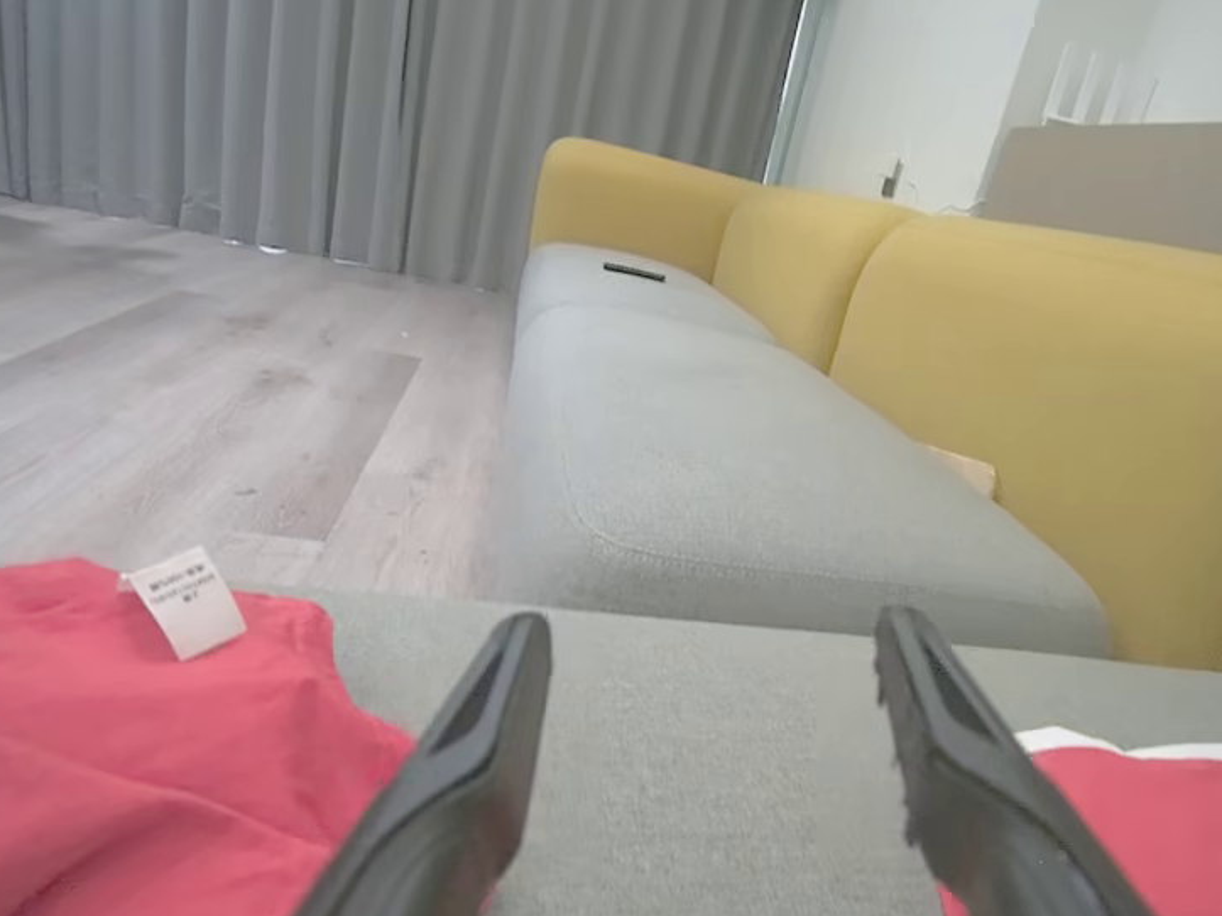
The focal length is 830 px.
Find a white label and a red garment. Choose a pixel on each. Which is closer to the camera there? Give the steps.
White label: at (186, 592), depth ≈ 27.8 cm
Red garment: at (119, 791), depth ≈ 21.0 cm
Comparison: 21.0 < 27.8
Answer: red garment
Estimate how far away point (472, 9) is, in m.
3.132
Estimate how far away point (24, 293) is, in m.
2.011
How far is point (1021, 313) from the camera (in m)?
1.113
